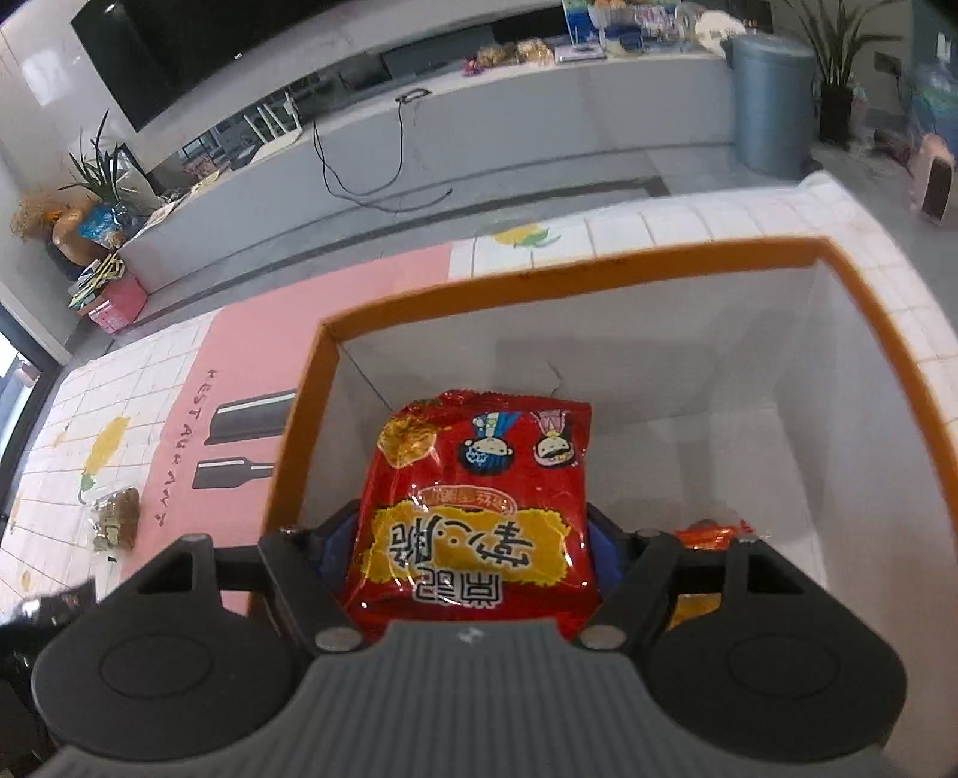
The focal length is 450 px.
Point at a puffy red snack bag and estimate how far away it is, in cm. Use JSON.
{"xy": [470, 528], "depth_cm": 11.4}
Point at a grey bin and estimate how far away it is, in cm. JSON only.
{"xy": [766, 71], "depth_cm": 70.9}
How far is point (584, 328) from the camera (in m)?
0.174
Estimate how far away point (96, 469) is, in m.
0.377
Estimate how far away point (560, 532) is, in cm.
11.2
